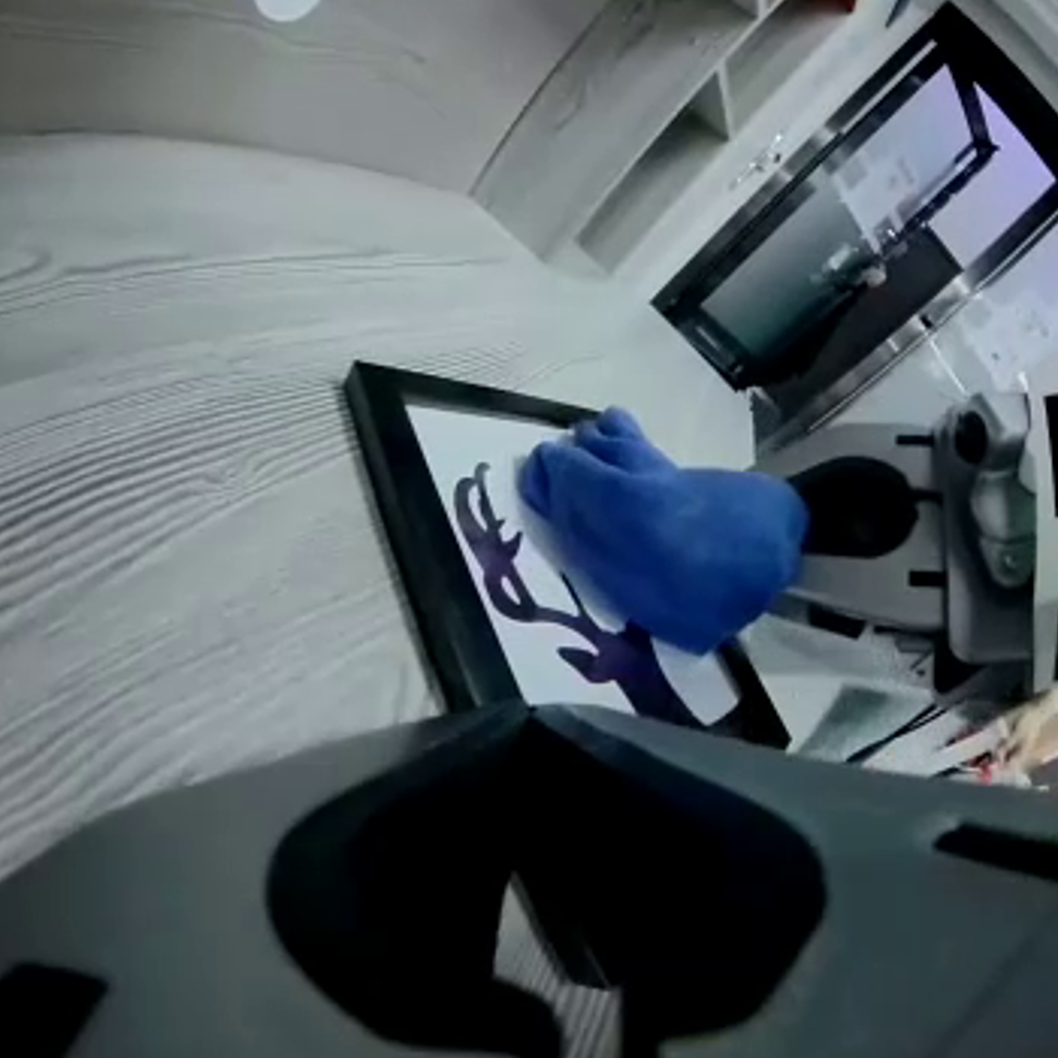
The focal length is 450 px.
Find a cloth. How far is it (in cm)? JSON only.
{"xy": [654, 521], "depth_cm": 15.1}
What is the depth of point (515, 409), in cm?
20.8
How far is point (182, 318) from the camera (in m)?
0.132
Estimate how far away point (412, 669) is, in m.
0.113
